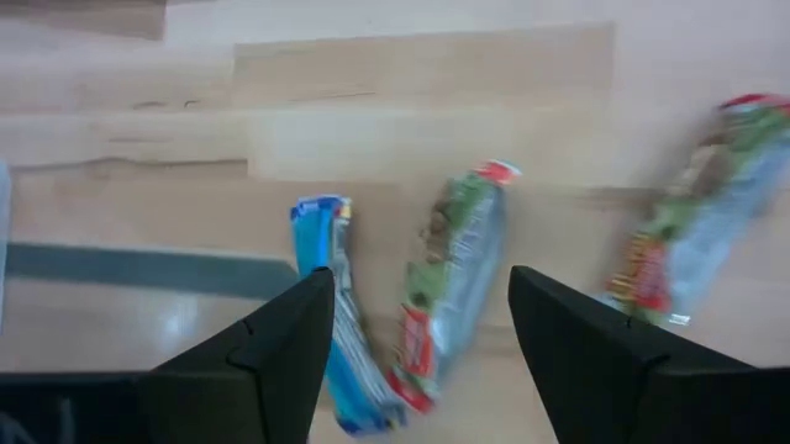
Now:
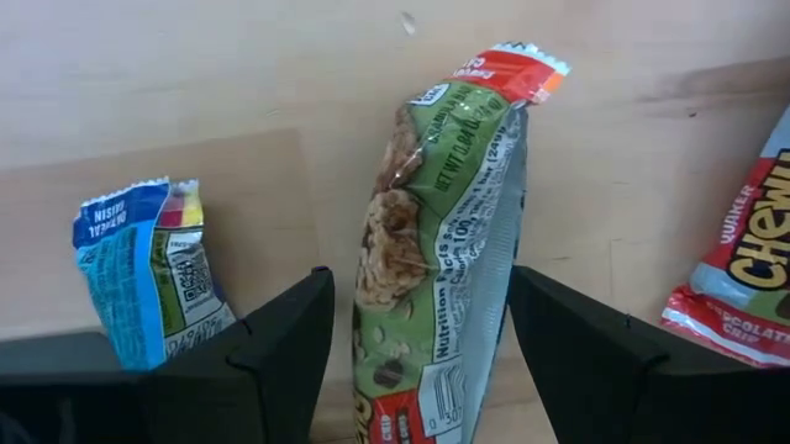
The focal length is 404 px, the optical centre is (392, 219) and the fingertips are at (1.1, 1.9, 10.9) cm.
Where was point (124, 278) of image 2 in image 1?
[314, 234]
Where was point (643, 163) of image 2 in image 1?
[578, 232]
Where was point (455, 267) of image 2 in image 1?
[460, 257]
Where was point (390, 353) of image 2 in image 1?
[420, 289]
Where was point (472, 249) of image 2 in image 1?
[469, 251]
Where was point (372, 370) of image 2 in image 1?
[409, 293]
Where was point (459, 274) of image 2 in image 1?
[460, 260]
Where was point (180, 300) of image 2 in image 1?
[334, 248]
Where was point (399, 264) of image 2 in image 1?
[433, 247]
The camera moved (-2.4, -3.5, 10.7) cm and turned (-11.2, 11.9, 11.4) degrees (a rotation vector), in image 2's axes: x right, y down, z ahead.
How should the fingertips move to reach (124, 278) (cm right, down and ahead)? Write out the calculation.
Same point in image 1: (314, 234)
Lens distortion: small
With the camera's turn undone = (314, 234) rotated by (11.2, -11.9, -11.4) degrees = (218, 178)
Parallax in y = 178 - 278 = -100 px
Pixels from centre = 178 - 219 = -41 px
Depth = (focal length * move down - pixels from centre * move ahead) / parallax = (404 * (-3.5) - (-41) * 10.7) / (-100) = (-1414 - (-438.7)) / (-100) = -975.3 / (-100) = 9.8 cm
Right of the camera = (x - centre x) * depth / focal length = (124 - 392) * 9.8 / 404 = -6.5 cm
Down from the camera = (y - centre y) * depth / focal length = (278 - 219) * 9.8 / 404 = 1.4 cm
From the fingertips = (right, down, depth) - fingertips = (-6.5, 1.4, 9.8) - (1.1, 1.9, 10.9) = (-7.6, -0.5, -1.1) cm
Between the fingers? no
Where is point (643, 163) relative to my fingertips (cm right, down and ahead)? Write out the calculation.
Same point in image 1: (578, 232)
Lens distortion: small
With the camera's turn undone = (578, 232) rotated by (11.2, -11.9, -11.4) degrees = (478, 127)
Parallax in x = 478 - 643 = -165 px
Pixels from centre = 478 - 392 = 86 px
Depth = (focal length * move right - pixels from centre * move ahead) / parallax = (404 * (-2.4) - 86 * 10.7) / (-165) = (-969.6 - 920.2) / (-165) = -1889.8 / (-165) = 11.5 cm
Right of the camera = (x - centre x) * depth / focal length = (643 - 392) * 11.5 / 404 = 7.1 cm
Down from the camera = (y - centre y) * depth / focal length = (163 - 219) * 11.5 / 404 = -1.6 cm
From the fingertips = (right, down, depth) - fingertips = (7.1, -1.6, 11.5) - (1.1, 1.9, 10.9) = (6.0, -3.5, 0.6) cm
Between the fingers? no
